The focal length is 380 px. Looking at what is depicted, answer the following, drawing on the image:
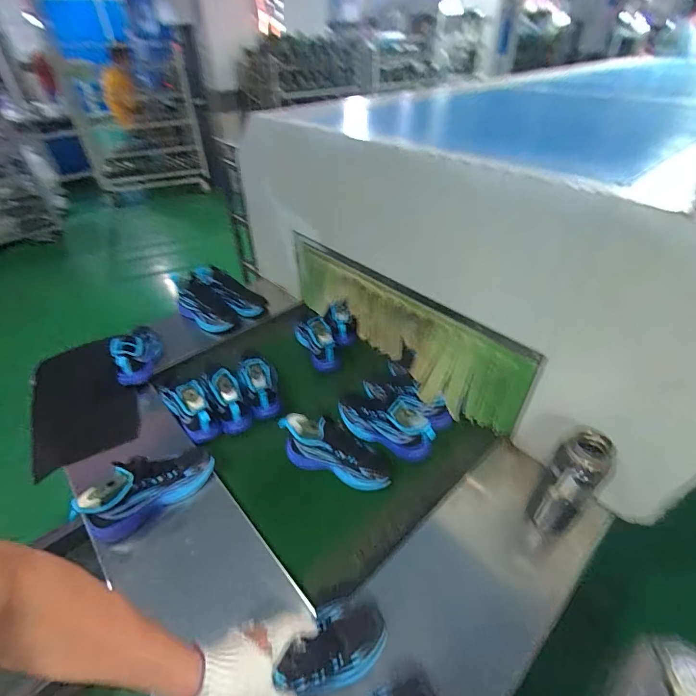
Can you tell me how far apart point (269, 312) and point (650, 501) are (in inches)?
41.88

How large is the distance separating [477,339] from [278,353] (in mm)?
599

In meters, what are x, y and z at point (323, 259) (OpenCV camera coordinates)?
(-0.073, -0.262, 1.119)

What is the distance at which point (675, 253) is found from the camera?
0.50 metres

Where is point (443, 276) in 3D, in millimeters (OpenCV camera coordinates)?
(344, -256, 1352)

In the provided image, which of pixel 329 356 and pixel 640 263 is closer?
pixel 640 263

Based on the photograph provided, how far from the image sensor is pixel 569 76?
1.58 m

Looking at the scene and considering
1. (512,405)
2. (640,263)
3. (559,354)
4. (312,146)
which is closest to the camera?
(640,263)

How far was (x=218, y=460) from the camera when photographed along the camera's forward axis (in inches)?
34.50

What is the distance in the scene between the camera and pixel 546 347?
70.4cm

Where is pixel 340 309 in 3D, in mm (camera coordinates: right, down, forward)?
(-22, -114, 1111)

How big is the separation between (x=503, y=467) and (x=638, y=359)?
0.35 m

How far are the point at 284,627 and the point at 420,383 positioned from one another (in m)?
0.54

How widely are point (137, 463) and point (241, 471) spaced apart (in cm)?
21.8

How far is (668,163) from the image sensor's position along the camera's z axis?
88.8 centimetres

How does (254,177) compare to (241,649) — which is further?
(254,177)

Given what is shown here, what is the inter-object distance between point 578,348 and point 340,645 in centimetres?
60.8

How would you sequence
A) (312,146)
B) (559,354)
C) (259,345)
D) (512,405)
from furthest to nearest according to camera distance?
1. (259,345)
2. (312,146)
3. (512,405)
4. (559,354)

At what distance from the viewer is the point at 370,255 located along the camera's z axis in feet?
4.46

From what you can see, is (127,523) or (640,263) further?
(127,523)

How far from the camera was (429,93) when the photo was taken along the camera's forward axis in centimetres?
151.3

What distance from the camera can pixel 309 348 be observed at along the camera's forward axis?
111.2 centimetres

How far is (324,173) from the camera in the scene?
3.539 feet
